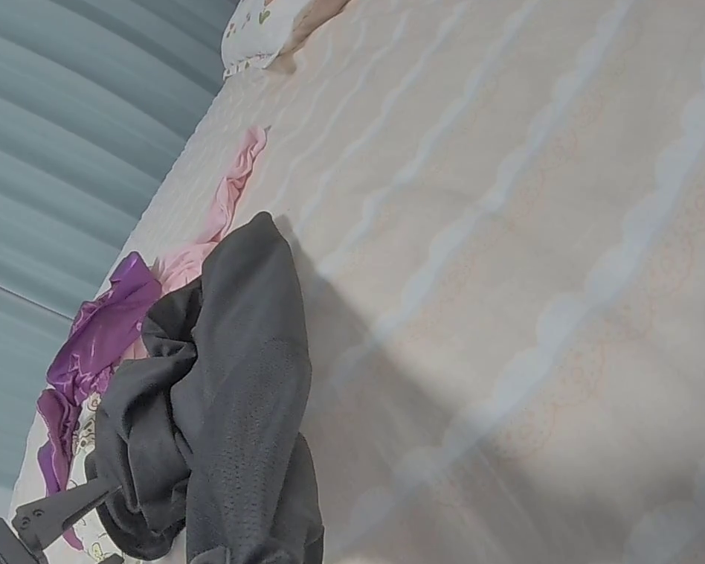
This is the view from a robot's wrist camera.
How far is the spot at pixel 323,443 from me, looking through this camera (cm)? 19.9 cm
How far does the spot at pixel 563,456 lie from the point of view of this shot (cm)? 12.7 cm
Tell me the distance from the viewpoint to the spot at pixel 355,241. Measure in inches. 10.7 in
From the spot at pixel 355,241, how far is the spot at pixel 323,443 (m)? 0.136 m
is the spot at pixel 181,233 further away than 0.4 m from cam yep
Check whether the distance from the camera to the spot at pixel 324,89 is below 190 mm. nope
